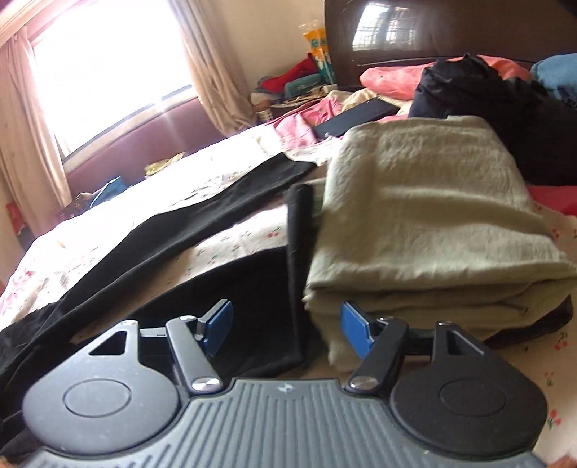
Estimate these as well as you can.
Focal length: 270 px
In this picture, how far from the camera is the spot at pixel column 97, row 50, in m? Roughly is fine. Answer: Approximately 1.48 meters.
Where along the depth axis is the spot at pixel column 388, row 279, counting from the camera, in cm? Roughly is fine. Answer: Estimated at 15 centimeters.
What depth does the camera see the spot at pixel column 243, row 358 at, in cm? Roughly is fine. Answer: It's about 21 centimeters away.
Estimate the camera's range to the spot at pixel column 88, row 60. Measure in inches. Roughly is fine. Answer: Somewhere near 59 inches.
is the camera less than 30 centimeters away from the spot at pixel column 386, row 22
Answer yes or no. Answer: No
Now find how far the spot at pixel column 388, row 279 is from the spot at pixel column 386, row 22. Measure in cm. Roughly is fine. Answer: About 106 centimeters, straight-line.
